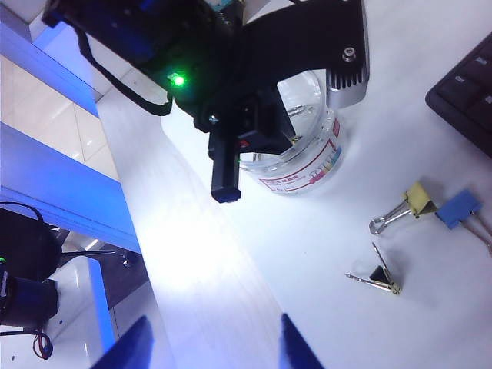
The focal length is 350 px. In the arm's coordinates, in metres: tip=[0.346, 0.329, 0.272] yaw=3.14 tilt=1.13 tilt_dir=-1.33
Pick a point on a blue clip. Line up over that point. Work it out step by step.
Blue clip: pixel (460, 210)
Spot straight below the gripper: (364, 361)
Gap right in the image ≈ 0.080 m
Gap up in the image ≈ 0.091 m
Image right, in the arm's axes = (cos(yaw), sin(yaw)) = (cos(3.14), sin(3.14)) = (-1.000, 0.002)
Image up, in the arm's axes = (-sin(yaw), cos(yaw)) = (-0.002, -1.000)
Move = gap right * image right + gap up * image up = 0.080 * (-1.000, 0.002) + 0.091 * (-0.002, -1.000) = (-0.080, -0.091) m
Goal = tip + move = (0.346, 0.329) + (-0.080, -0.091) = (0.266, 0.238) m
Length of the move = sqrt((-0.080)^2 + (-0.091)^2) = 0.121 m
Lined up already (within 0.02 m)? 0.121 >= 0.02, so no
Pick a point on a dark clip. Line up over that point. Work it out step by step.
Dark clip: pixel (380, 275)
Spot straight below the gripper: (364, 361)
Gap right in the image ≈ 0.023 m
Gap up in the image ≈ 0.049 m
Image right, in the arm's axes = (cos(yaw), sin(yaw)) = (cos(3.14), sin(3.14)) = (-1.000, 0.002)
Image up, in the arm's axes = (-sin(yaw), cos(yaw)) = (-0.002, -1.000)
Move = gap right * image right + gap up * image up = 0.023 * (-1.000, 0.002) + 0.049 * (-0.002, -1.000) = (-0.023, -0.049) m
Goal = tip + move = (0.346, 0.329) + (-0.023, -0.049) = (0.323, 0.280) m
Length of the move = sqrt((-0.023)^2 + (-0.049)^2) = 0.054 m
Lined up already (within 0.02 m)? 0.054 >= 0.02, so no
